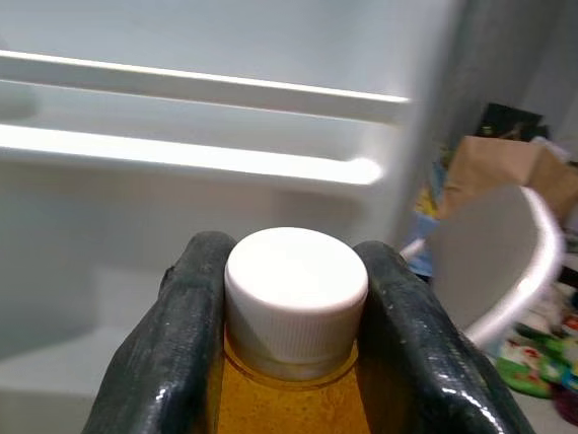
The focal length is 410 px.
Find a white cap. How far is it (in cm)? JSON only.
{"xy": [297, 283], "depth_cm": 7.5}
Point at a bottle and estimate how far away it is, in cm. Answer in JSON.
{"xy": [292, 430], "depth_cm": 8.3}
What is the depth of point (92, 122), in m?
0.234
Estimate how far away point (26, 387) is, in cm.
33.8
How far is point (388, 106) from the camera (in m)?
0.221
